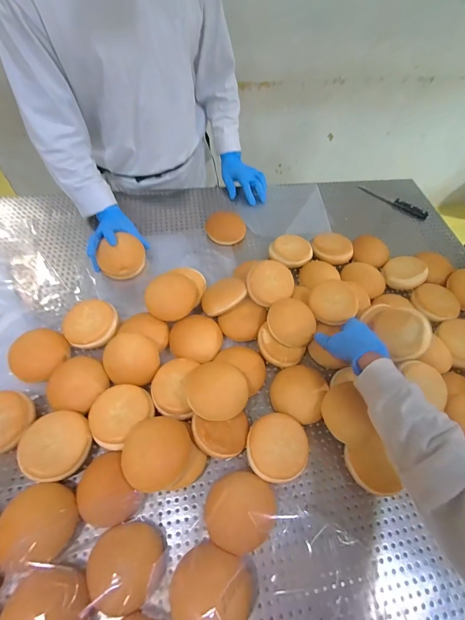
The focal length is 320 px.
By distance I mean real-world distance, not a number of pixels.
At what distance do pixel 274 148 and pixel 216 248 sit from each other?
1.145m

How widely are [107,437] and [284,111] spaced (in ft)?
5.268

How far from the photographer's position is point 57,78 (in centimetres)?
65.6

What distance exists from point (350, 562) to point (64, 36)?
3.332 feet

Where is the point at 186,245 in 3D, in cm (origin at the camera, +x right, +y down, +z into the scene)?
(-11.2, -16.3, 79.6)

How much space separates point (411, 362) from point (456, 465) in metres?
0.215

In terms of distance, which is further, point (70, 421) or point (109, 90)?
point (109, 90)

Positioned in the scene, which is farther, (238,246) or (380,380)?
(238,246)

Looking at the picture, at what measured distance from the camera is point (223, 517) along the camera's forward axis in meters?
0.448

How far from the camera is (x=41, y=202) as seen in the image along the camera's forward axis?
2.897 ft

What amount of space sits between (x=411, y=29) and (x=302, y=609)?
1981 millimetres

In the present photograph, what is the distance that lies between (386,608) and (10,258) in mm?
966

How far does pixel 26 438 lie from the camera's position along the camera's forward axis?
50.4 centimetres

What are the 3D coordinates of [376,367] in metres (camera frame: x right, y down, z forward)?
(0.205, 0.081, 0.442)

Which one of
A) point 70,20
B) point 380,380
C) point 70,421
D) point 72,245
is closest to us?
point 380,380

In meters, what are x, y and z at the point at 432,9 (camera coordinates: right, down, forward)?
(0.857, -1.287, 1.279)

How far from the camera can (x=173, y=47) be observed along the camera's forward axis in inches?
27.14

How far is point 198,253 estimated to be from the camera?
0.777m

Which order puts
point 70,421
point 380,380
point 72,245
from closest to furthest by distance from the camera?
point 380,380 < point 70,421 < point 72,245

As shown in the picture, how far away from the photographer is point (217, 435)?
0.502 meters

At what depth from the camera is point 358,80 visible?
144.6 cm

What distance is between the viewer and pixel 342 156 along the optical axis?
5.724 feet

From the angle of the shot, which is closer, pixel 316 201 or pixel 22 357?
pixel 22 357
